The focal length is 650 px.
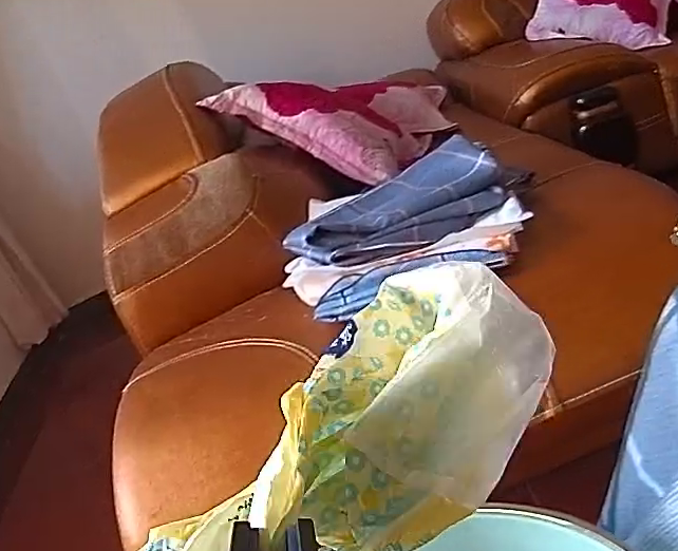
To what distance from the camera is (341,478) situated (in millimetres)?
135

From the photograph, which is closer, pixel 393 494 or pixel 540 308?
pixel 393 494

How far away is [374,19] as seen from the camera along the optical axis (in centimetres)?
247.8

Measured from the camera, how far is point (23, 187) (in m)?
2.461

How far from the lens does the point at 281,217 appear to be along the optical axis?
123.0cm

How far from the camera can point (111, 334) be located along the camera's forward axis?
98.22 inches

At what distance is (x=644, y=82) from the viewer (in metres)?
1.700

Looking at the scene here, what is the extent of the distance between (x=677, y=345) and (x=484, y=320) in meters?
0.223

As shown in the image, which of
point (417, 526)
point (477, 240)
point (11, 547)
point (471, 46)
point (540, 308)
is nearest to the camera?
point (417, 526)

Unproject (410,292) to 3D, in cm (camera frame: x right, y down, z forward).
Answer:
(1.8, 0.4, 16.8)

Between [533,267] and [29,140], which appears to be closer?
[533,267]

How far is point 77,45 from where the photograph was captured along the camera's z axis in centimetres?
233.4

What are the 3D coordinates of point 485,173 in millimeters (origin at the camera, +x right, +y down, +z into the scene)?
(240, -171, 1047)

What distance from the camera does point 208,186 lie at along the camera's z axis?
1232 mm

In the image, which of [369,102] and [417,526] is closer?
[417,526]

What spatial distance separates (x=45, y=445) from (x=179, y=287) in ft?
3.564

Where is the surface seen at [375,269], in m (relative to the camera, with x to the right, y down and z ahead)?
(0.053, -0.009, 0.943)

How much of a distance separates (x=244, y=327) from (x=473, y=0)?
5.789 ft

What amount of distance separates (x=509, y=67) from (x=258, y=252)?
1159 millimetres

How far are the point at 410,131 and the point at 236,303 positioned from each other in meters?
0.835

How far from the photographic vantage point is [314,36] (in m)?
2.473

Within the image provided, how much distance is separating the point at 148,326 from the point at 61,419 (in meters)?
1.070

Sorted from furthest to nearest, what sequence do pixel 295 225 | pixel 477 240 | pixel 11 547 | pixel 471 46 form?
pixel 471 46 → pixel 11 547 → pixel 295 225 → pixel 477 240
